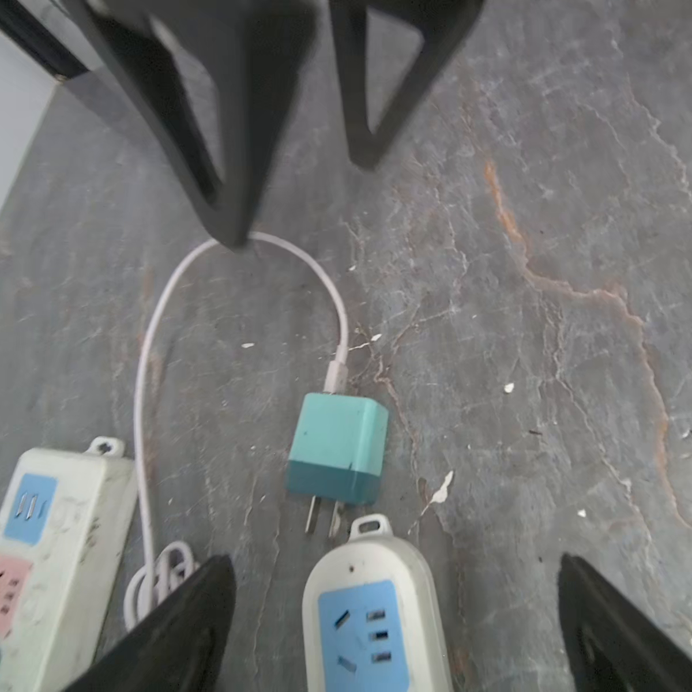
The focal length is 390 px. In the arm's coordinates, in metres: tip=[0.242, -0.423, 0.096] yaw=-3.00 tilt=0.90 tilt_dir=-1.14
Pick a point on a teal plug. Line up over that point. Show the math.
Teal plug: pixel (337, 455)
Spot straight below the gripper: (460, 549)
Offset right in the picture ≈ -0.049 m
Offset up in the picture ≈ 0.037 m
Picture right, in the arm's axes = (cos(yaw), sin(yaw)) = (cos(-3.00), sin(-3.00)) = (-0.990, -0.141)
Picture up, in the arm's axes = (-sin(yaw), cos(yaw)) = (0.141, -0.990)
Move = offset right · picture right + offset up · picture up = -0.049 · (-0.990, -0.141) + 0.037 · (0.141, -0.990) = (0.054, -0.030) m
Target = tip + move = (0.242, -0.423) + (0.054, -0.030) = (0.296, -0.453) m
Distance to move = √(0.054² + (-0.030)²) = 0.062 m
Lined up before moving (within 0.02 m)? 0.062 ≥ 0.02, so no
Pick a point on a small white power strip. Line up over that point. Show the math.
Small white power strip: pixel (369, 616)
Spot straight below the gripper: (460, 549)
Offset right in the picture ≈ -0.031 m
Offset up in the picture ≈ -0.021 m
Picture right, in the arm's axes = (cos(yaw), sin(yaw)) = (cos(-3.00), sin(-3.00)) = (-0.990, -0.141)
Picture up, in the arm's axes = (-sin(yaw), cos(yaw)) = (0.141, -0.990)
Move = offset right · picture right + offset up · picture up = -0.031 · (-0.990, -0.141) + (-0.021) · (0.141, -0.990) = (0.028, 0.025) m
Target = tip + move = (0.242, -0.423) + (0.028, 0.025) = (0.270, -0.398) m
Distance to move = √(0.028² + 0.025²) = 0.038 m
Lined up before moving (within 0.02 m)? 0.038 ≥ 0.02, so no
